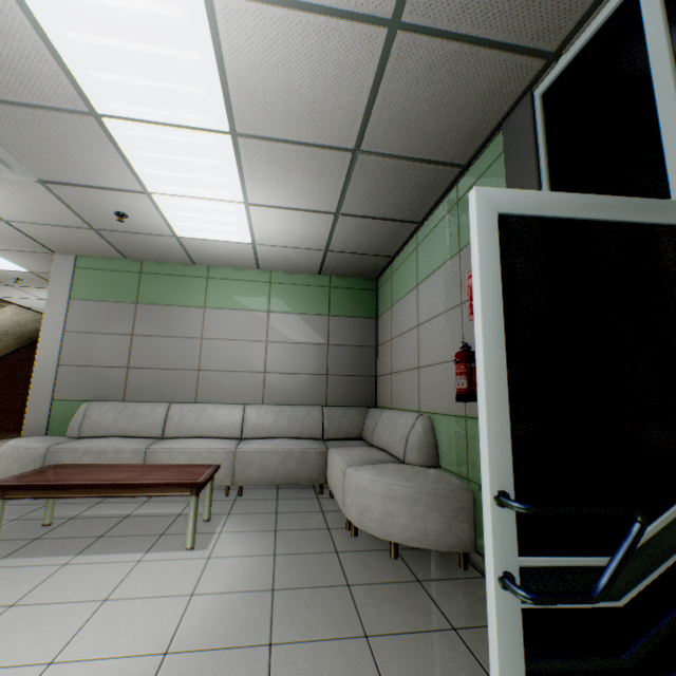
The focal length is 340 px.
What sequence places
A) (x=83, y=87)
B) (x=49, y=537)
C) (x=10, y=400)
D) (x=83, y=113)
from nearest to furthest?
1. (x=83, y=87)
2. (x=83, y=113)
3. (x=49, y=537)
4. (x=10, y=400)

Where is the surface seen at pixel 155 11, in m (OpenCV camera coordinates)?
(-0.99, -1.78, 1.84)

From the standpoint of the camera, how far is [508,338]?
1107 mm

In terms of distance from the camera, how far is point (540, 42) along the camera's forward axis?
1.95m

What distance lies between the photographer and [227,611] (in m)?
1.98

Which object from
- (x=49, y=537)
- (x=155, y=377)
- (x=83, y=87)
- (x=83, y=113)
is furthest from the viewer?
(x=155, y=377)

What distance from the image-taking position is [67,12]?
1855 millimetres

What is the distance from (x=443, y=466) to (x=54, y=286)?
19.3 feet

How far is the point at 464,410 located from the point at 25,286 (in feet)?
28.1

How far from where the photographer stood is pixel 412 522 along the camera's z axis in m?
2.58

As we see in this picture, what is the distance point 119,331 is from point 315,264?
313 cm

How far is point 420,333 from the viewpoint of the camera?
12.9 feet

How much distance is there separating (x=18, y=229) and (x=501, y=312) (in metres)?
5.92

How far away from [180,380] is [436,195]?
4.34 m

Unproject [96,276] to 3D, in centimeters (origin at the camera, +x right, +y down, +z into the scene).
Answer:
(-371, -95, 520)

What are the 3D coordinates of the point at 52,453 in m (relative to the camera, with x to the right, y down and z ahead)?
(-3.34, 1.35, 3.95)

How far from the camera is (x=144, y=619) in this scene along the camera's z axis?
1.88 meters

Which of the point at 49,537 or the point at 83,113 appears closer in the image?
the point at 83,113

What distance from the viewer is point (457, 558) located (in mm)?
2715

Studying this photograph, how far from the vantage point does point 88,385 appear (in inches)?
194

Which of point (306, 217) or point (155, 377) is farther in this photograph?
point (155, 377)

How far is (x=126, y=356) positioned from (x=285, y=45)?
466 centimetres

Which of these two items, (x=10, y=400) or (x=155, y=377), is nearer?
(x=155, y=377)
